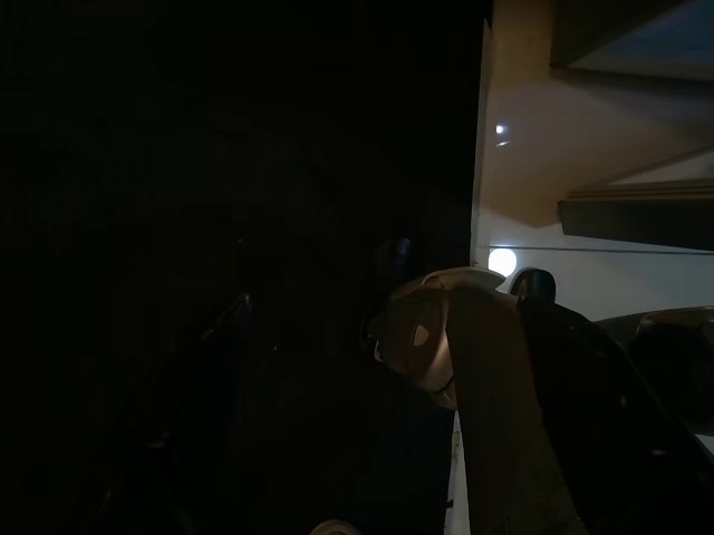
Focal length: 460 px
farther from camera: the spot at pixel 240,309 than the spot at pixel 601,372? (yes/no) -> yes
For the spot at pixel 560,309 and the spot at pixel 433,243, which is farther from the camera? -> the spot at pixel 433,243
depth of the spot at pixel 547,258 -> 69.5 centimeters
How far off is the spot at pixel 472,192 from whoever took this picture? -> 66.0 centimeters
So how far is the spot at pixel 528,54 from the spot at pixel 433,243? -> 30.3 centimeters
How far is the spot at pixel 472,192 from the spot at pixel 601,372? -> 60.8 centimeters
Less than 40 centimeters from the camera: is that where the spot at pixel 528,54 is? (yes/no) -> no
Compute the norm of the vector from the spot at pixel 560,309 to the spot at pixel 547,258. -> 64.9 centimeters
